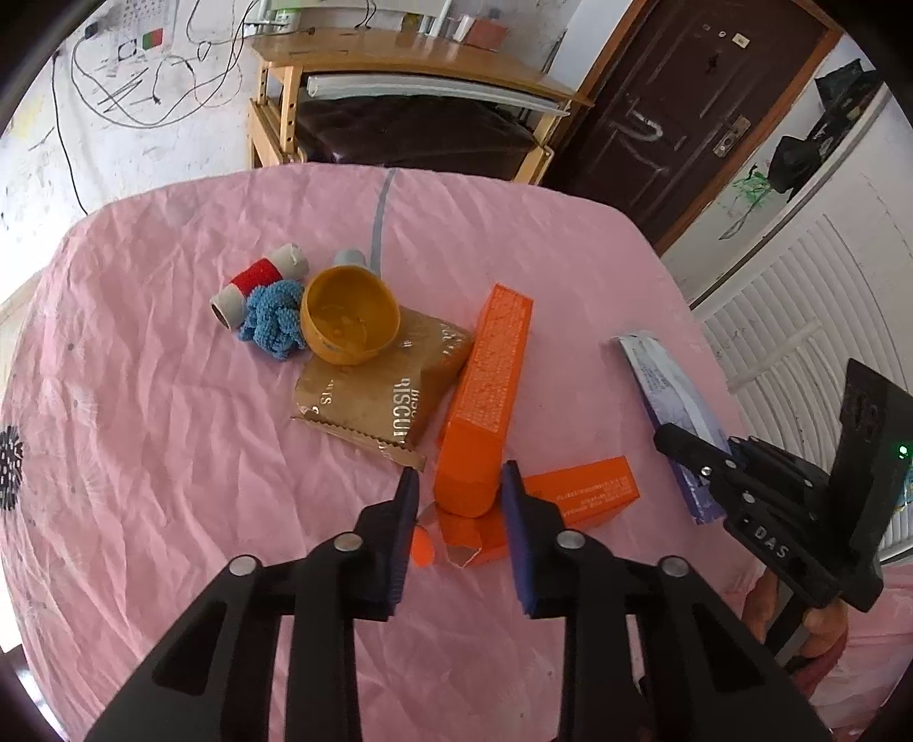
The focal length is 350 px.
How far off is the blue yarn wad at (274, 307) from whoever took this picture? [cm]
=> ~13.1 cm
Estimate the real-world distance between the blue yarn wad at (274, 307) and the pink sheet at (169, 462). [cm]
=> ~8.3 cm
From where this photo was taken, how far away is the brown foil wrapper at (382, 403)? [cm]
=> ~13.7 cm
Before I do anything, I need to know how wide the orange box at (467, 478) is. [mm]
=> ~25 mm
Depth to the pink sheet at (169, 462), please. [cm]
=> ~11.0 cm
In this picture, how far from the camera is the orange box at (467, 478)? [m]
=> ~0.123 m
